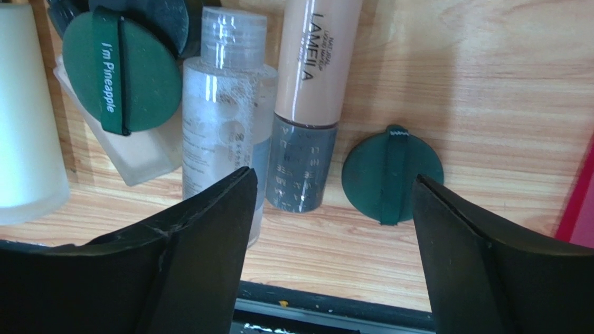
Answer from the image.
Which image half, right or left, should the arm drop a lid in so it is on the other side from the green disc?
right
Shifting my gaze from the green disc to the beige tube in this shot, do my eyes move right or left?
right
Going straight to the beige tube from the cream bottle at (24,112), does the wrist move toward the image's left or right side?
right
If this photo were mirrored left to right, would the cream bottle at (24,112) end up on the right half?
yes
